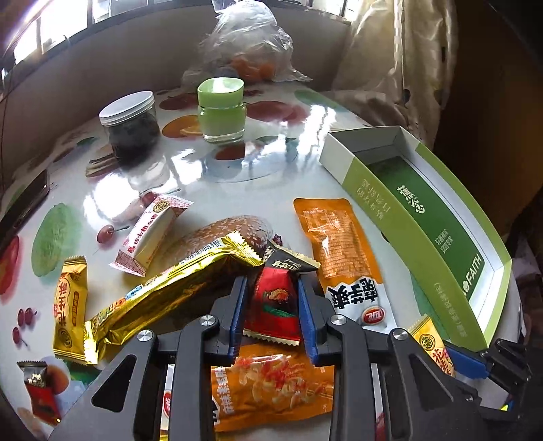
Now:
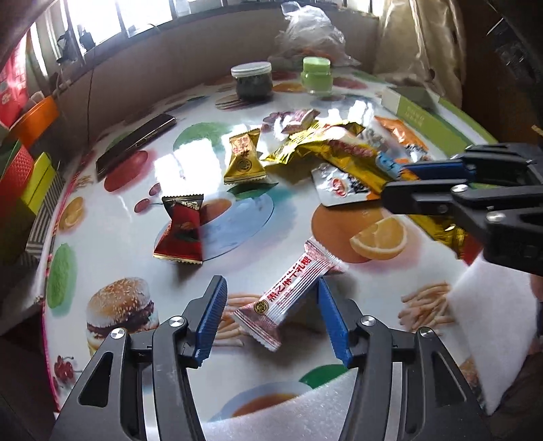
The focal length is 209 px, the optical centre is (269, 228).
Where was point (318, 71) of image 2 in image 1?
[221, 103]
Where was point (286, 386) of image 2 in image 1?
out of view
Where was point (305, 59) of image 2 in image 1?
[204, 84]
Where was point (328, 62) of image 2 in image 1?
[238, 87]
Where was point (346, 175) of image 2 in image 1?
hidden
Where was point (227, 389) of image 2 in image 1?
out of view
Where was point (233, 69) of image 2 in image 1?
[102, 111]
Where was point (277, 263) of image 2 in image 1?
out of view
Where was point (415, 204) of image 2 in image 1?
moved
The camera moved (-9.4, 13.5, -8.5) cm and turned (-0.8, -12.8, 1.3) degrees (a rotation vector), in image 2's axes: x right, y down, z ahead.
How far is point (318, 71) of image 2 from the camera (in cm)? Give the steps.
Match in image 1: (221, 103)
Lens distortion: too large to triangulate
Depth by eye: about 26.7 cm
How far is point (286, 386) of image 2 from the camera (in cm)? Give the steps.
Match in image 1: out of view, so can't triangulate
Depth by eye: about 9.9 cm
